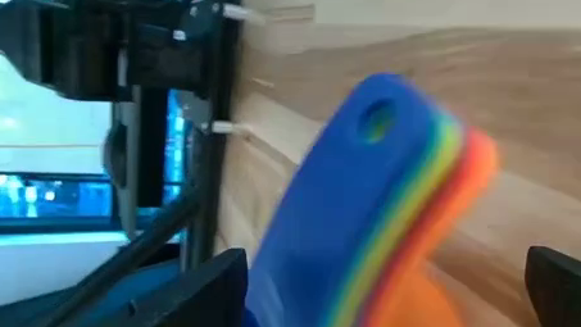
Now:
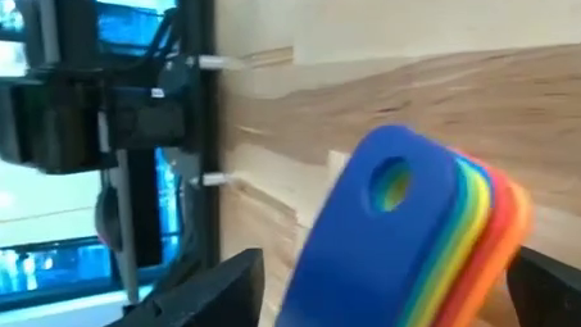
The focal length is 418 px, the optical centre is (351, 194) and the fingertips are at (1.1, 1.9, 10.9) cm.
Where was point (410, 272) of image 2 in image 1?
[376, 202]
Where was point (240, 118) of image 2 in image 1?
[255, 70]
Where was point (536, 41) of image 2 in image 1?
[532, 24]
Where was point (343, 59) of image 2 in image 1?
[358, 23]
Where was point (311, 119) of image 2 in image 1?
[322, 78]
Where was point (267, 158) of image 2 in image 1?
[276, 111]
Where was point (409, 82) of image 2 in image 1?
[416, 51]
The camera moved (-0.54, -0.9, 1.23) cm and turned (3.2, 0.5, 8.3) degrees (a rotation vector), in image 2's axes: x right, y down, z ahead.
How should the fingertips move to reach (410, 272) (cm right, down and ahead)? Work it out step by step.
In image 1: (376, 202)
Lens distortion: small
Without the rotation = (376, 202) rotated by (-3.2, -0.5, -8.3) degrees = (375, 222)
Disparity in y = 222 - 272 = -50 px
Pixels from centre = 222 - 194 = 28 px
Depth = (focal length · move down - pixels from centre · move ahead) / disparity = (418 · (-0.9) - 28 · 1.23) / (-50) = (-376.2 - 34.44) / (-50) = -410.64 / (-50) = 8.2 cm
Right of the camera = (x - centre x) · depth / focal length = (410 - 351) · 8.2 / 418 = 1.2 cm
Down from the camera = (y - centre y) · depth / focal length = (272 - 194) · 8.2 / 418 = 1.5 cm
Offset = (right, down, depth) - fingertips = (1.2, 1.5, 8.2) - (1.1, 1.9, 10.9) = (0.1, -0.4, -2.7) cm
Between the fingers? maybe
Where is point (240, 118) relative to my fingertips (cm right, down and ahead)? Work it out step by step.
In image 1: (255, 70)
Lens distortion: small
Without the rotation = (255, 70) rotated by (-3.2, -0.5, -8.3) degrees = (237, 110)
Disparity in y = 110 - 118 = -8 px, too small to triangulate
Estimated depth ≈ 34.0 cm
Right of the camera = (x - centre x) · depth / focal length = (240 - 351) · 34.0 / 418 = -9.0 cm
Down from the camera = (y - centre y) · depth / focal length = (118 - 194) · 34.0 / 418 = -6.2 cm
Offset = (right, down, depth) - fingertips = (-9.0, -6.2, 34.0) - (1.1, 1.9, 10.9) = (-10.1, -8.1, 23.1) cm
Between the fingers? no
